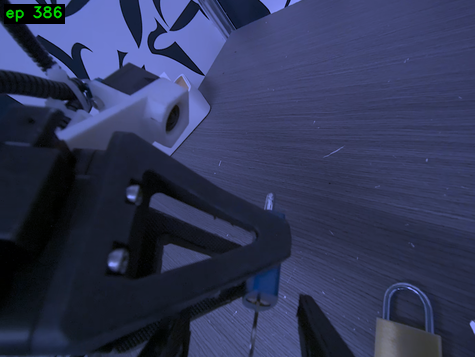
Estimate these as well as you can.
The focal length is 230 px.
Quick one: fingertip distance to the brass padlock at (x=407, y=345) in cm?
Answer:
Looks like 12.5 centimeters.
